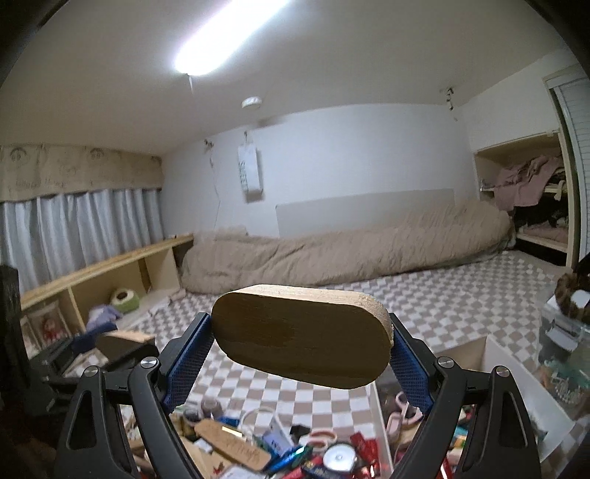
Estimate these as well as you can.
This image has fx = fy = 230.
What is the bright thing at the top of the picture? a ceiling light
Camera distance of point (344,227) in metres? 1.32
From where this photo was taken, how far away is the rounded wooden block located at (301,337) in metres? 0.09
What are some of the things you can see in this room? curtains, scissors, shelves, a checkered cover, a ceiling light
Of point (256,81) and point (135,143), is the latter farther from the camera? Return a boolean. true
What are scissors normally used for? They are used for cutting things like paper, cloth or thread.
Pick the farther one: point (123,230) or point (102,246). point (123,230)
